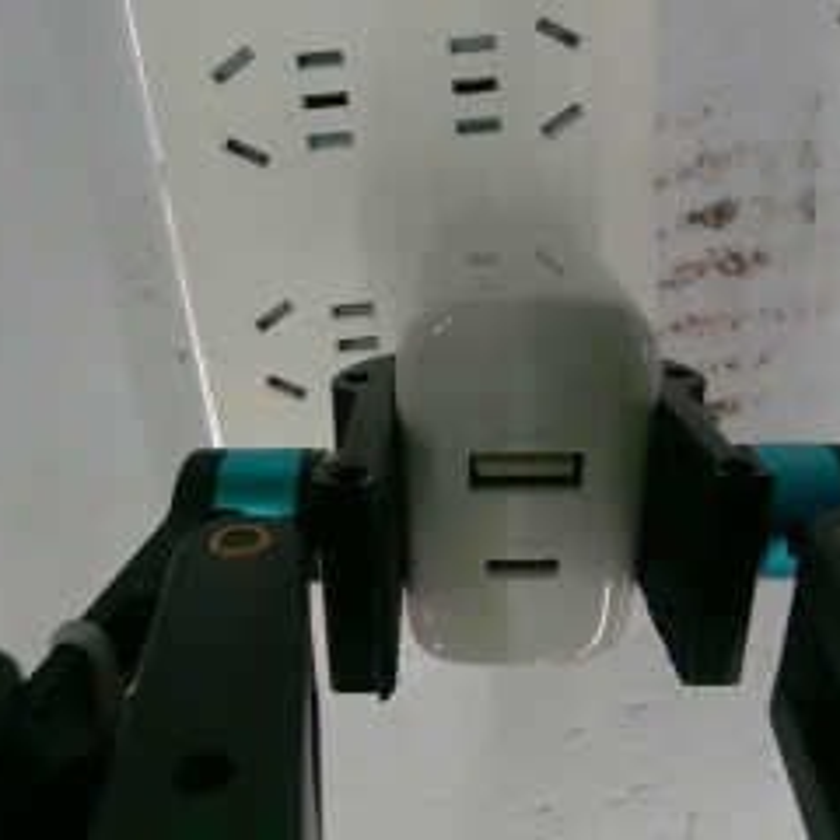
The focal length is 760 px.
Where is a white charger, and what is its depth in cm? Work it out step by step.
Location: (526, 358)
Edge pixels: (404, 439), (649, 439)
Size in pixels = 649 − 404 = 245 px
Actual size ≈ 3.1 cm
Depth = focal length × actual size ÷ size in pixels = 760 × 3.1 ÷ 245 = 9.6 cm
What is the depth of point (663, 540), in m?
0.094
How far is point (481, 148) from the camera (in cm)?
13.0
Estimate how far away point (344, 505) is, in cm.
8.0
